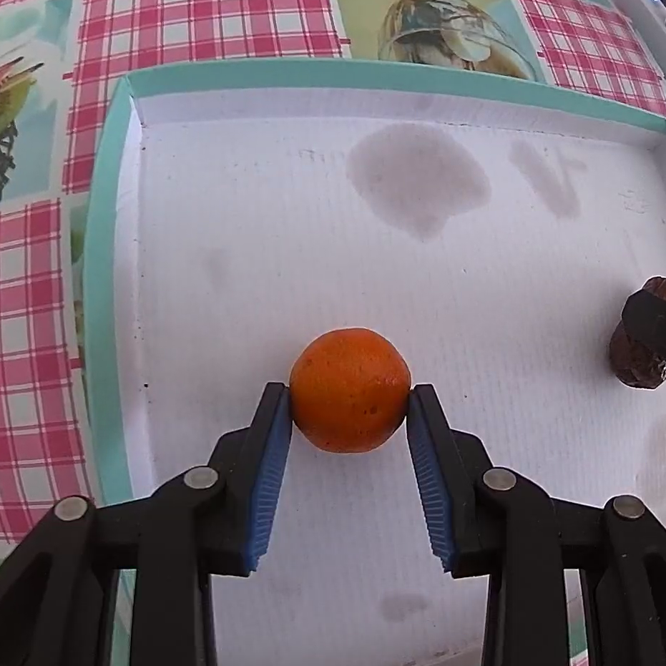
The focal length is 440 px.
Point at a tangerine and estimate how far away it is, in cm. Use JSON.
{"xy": [350, 384], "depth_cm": 11.2}
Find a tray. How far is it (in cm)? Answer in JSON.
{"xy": [485, 219], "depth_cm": 17.2}
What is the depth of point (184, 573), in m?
0.05
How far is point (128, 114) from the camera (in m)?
0.13
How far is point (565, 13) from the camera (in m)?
0.23
